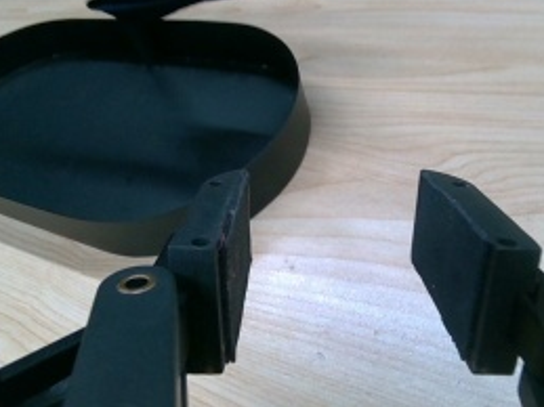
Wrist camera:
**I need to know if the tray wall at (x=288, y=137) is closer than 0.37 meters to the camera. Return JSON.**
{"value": true}

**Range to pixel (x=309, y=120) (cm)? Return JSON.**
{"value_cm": 24.5}

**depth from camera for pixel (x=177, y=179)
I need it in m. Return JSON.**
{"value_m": 0.249}

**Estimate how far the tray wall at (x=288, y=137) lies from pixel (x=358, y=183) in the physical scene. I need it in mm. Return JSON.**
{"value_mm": 40}

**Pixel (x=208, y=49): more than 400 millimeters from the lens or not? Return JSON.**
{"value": false}

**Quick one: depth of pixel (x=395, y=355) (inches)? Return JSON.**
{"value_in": 6.5}

